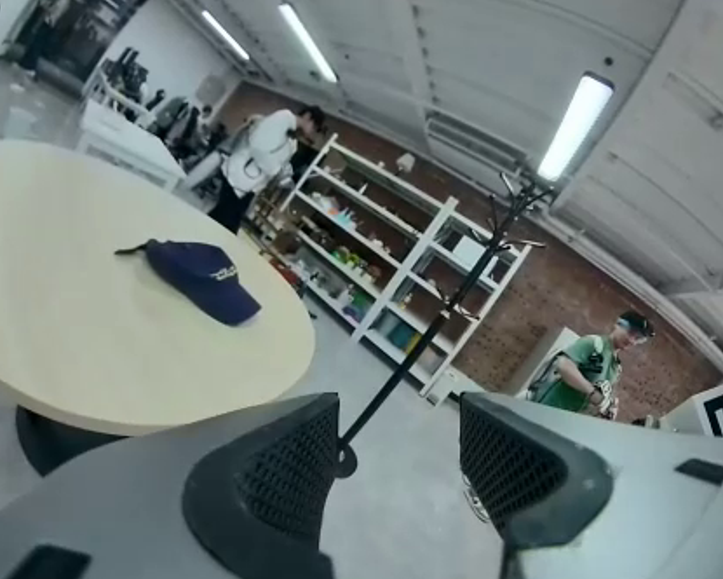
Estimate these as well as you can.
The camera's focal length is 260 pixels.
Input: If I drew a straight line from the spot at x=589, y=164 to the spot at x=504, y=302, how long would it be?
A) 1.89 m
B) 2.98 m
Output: A
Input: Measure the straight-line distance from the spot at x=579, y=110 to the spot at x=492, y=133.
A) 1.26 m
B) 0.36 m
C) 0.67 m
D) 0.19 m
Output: A
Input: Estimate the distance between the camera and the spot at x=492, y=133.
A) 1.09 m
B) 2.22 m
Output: B
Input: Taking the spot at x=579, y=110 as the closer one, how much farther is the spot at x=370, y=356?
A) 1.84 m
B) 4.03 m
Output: A
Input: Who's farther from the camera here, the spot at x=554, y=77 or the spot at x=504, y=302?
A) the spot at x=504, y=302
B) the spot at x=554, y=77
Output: A
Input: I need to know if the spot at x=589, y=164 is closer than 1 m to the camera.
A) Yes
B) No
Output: B
